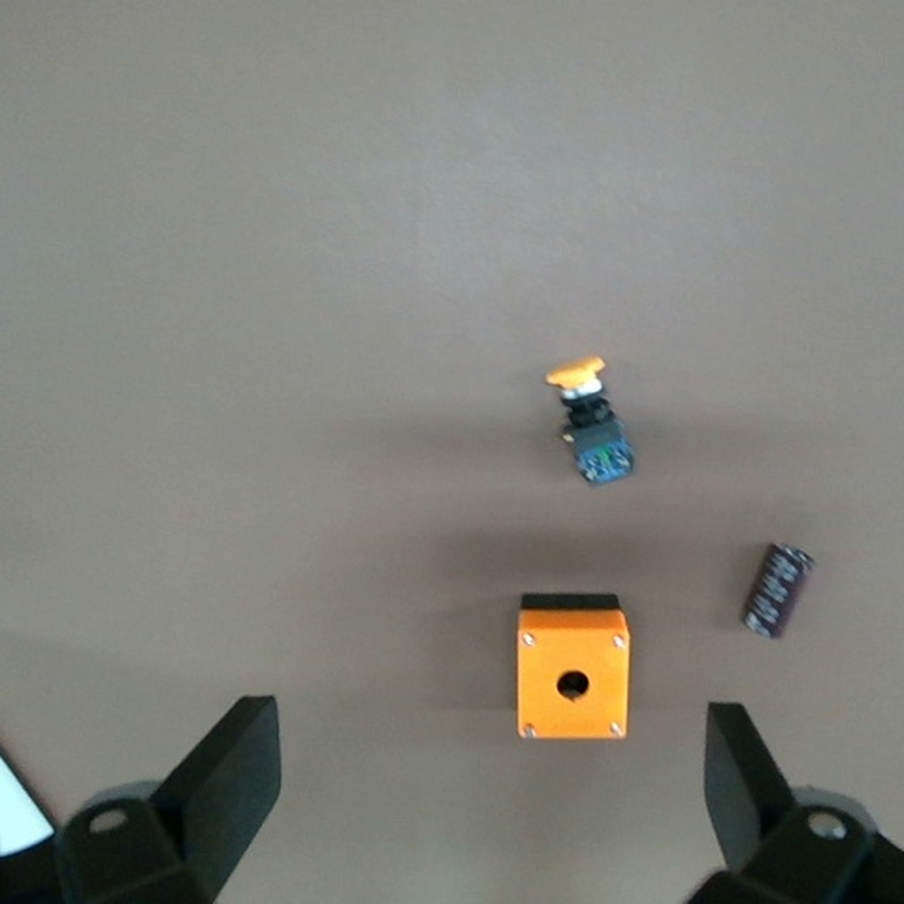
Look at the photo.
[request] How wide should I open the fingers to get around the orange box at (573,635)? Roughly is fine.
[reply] 3 inches
